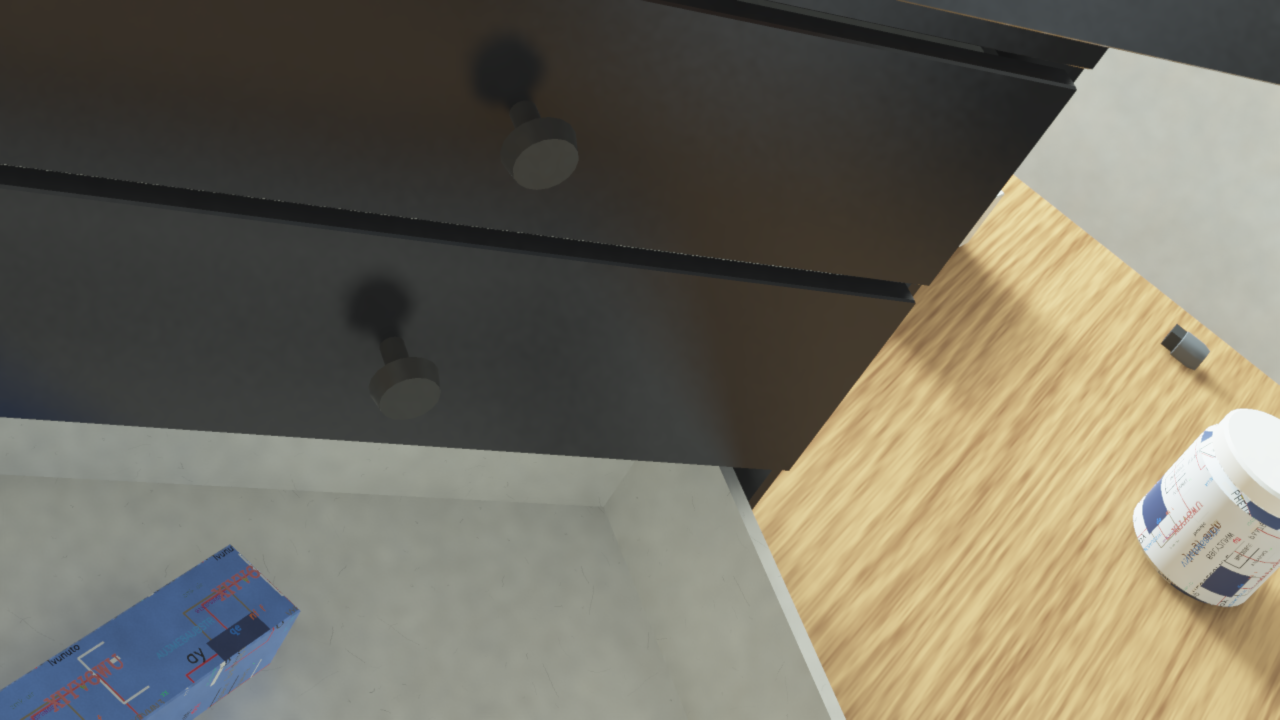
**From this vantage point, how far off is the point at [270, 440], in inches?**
38.8

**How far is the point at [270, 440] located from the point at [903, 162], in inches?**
12.6

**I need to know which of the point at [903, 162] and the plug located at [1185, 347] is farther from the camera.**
plug located at [1185, 347]

